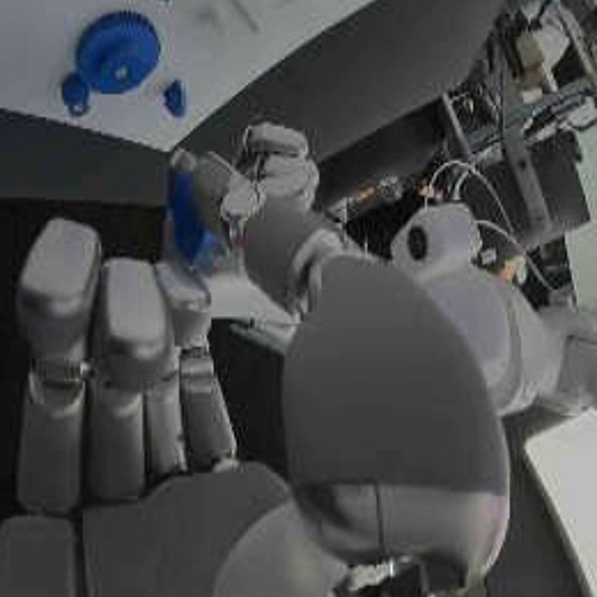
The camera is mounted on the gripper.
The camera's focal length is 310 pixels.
Operator: what is distance of the spot at pixel <464, 125> to the camera
Robot: about 1329 millimeters
Operator: Tell me the distance from the camera to the spot at pixel <97, 17>.
Robot: about 134 millimeters
Operator: Tell me how far into the scene the spot at pixel <451, 24> sits, measured from the camera.
Robot: about 334 millimeters
Operator: What's the camera's distance to the spot at pixel <327, 102>?
Robot: about 431 millimeters
Operator: Need depth of the spot at pixel <196, 30> from the camera.
Robot: about 193 millimeters
